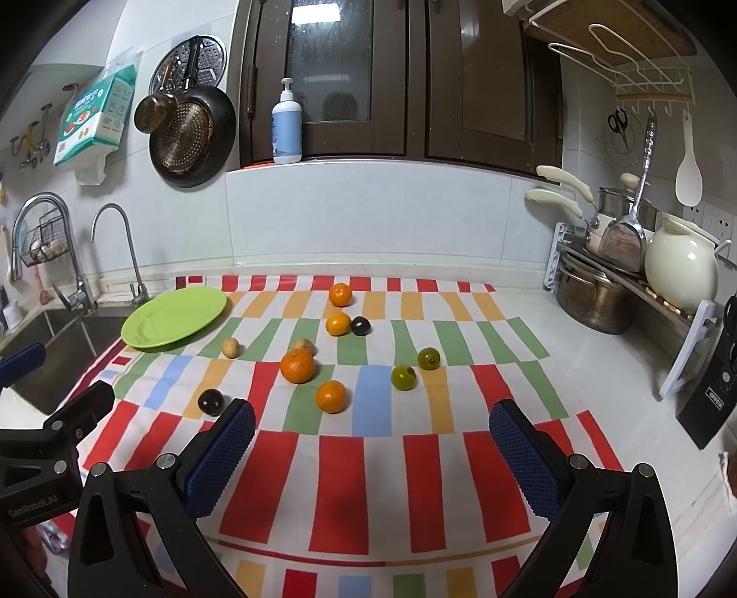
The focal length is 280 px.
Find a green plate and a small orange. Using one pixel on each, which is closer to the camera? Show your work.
Green plate: at (172, 316), depth ~ 43.7 cm
Small orange: at (298, 364), depth ~ 30.7 cm
Comparison: 30.7 < 43.7
Closer to the camera: small orange
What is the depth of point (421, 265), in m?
0.566
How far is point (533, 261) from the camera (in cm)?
58.0
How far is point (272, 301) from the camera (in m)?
0.505
